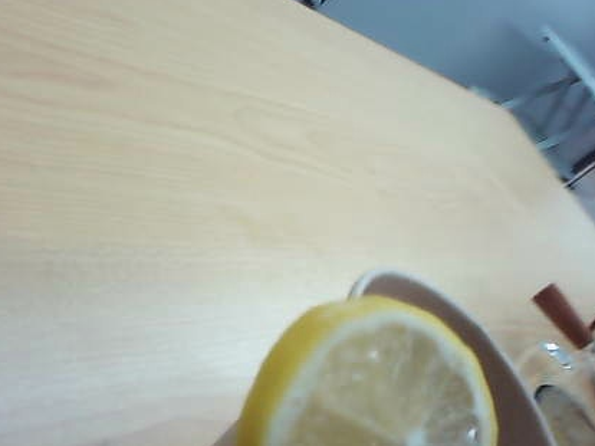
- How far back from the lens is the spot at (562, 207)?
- 0.837 m.
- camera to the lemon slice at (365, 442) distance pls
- 0.110 m.
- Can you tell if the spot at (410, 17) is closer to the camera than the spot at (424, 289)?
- No.
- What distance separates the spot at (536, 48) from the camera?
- 3.165 m.
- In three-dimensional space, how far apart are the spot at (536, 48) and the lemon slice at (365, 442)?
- 3.393 m.
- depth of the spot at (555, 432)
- 0.268 m.
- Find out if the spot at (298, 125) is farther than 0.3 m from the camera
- Yes.
